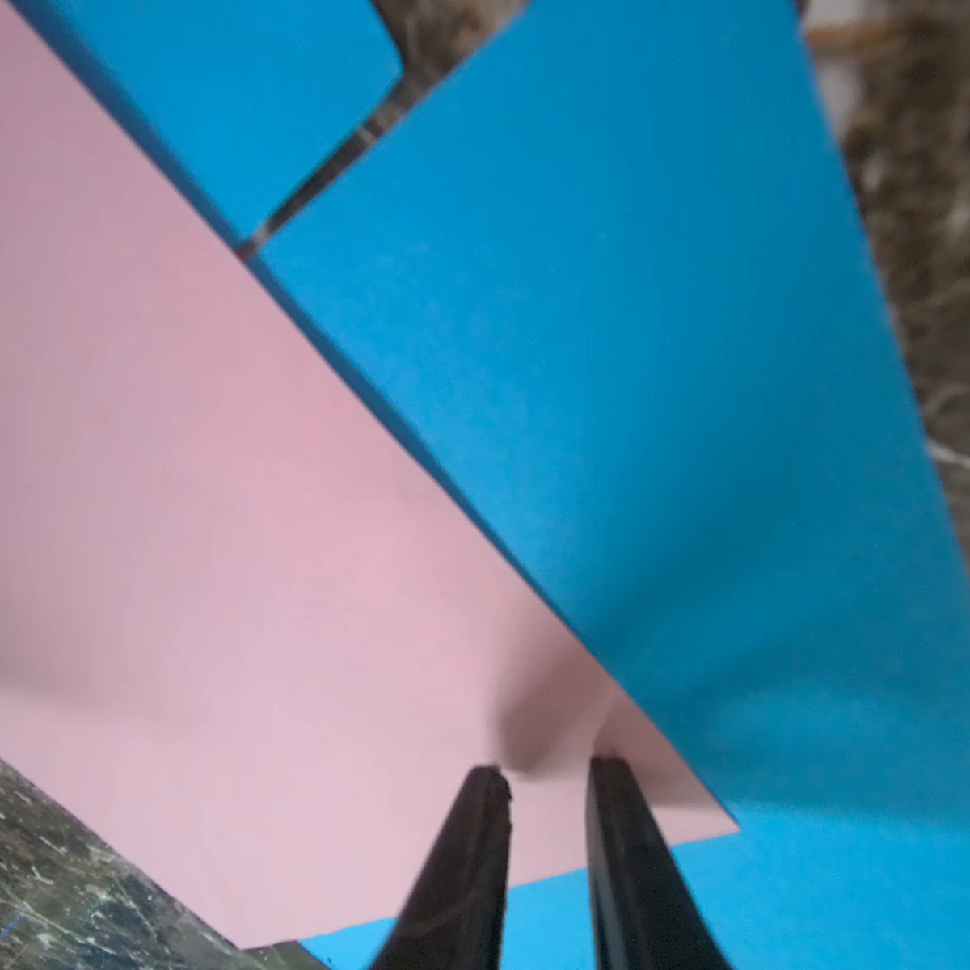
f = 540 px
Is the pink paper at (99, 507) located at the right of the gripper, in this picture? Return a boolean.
False

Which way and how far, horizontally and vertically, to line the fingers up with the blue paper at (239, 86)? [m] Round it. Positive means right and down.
(-0.03, -0.10)

